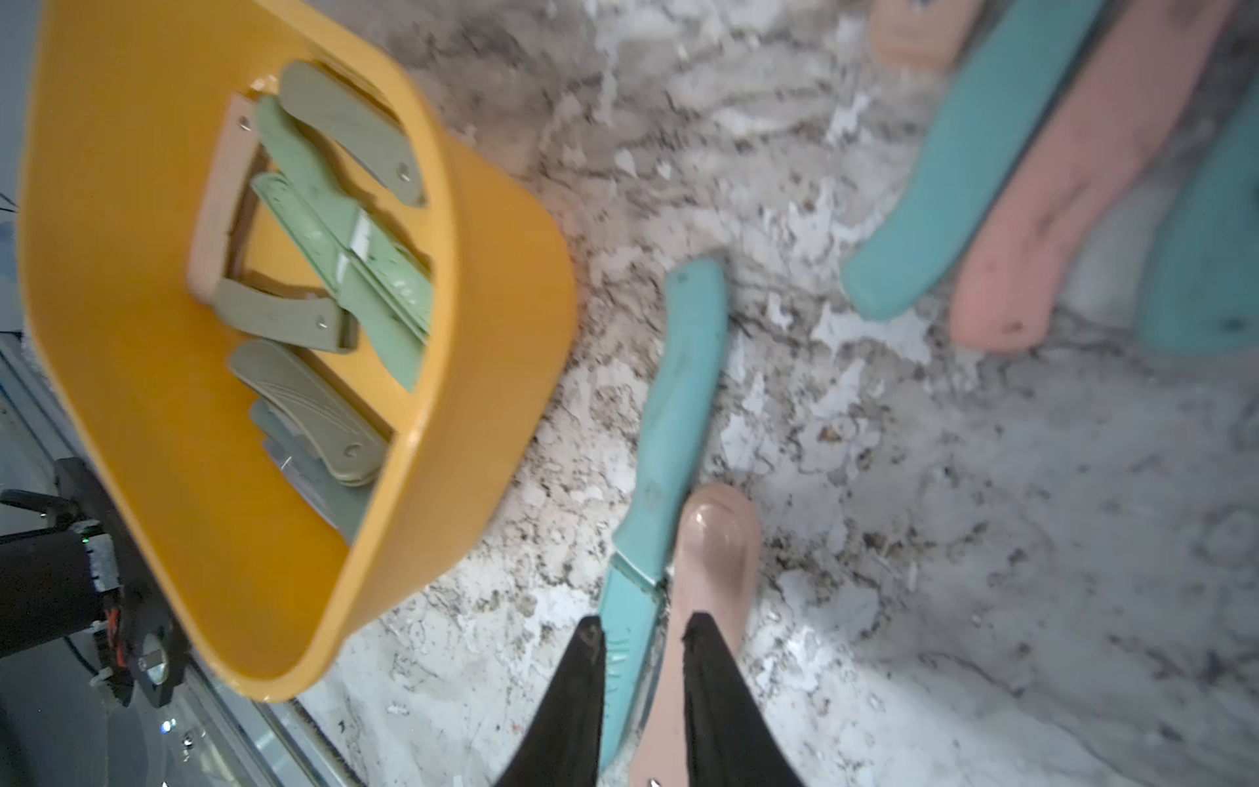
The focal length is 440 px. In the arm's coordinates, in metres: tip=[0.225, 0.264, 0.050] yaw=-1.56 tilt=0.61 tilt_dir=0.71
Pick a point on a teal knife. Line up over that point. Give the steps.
Teal knife: at (682, 380)
Where the gripper would land: (677, 589)
Gap right in the image ≈ 0.002 m
Gap up in the image ≈ 0.053 m
Image right, in the arm's axes = (cos(yaw), sin(yaw)) = (cos(-1.56), sin(-1.56)) = (0.011, -1.000)
Image up, in the arm's axes = (-sin(yaw), cos(yaw)) = (1.000, 0.011)
Move = gap right * image right + gap up * image up = 0.002 * (0.011, -1.000) + 0.053 * (1.000, 0.011) = (0.053, -0.001) m
New position = tip + move = (0.225, 0.264) + (0.053, -0.001) = (0.278, 0.263) m
Length of the move = sqrt(0.053^2 + (-0.001)^2) = 0.053 m
Lined up already (within 0.02 m)? 0.053 >= 0.02, so no
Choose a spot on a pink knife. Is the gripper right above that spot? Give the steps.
Pink knife: at (716, 545)
Where the gripper would land: (677, 589)
Gap right in the image ≈ 0.011 m
Gap up in the image ≈ 0.013 m
Image right, in the arm's axes = (cos(yaw), sin(yaw)) = (cos(-1.56), sin(-1.56)) = (0.011, -1.000)
Image up, in the arm's axes = (-sin(yaw), cos(yaw)) = (1.000, 0.011)
Move = gap right * image right + gap up * image up = 0.011 * (0.011, -1.000) + 0.013 * (1.000, 0.011) = (0.013, -0.011) m
New position = tip + move = (0.225, 0.264) + (0.013, -0.011) = (0.238, 0.253) m
Length of the move = sqrt(0.013^2 + (-0.011)^2) = 0.017 m
Lined up (within 0.02 m)? 0.017 < 0.02, so yes
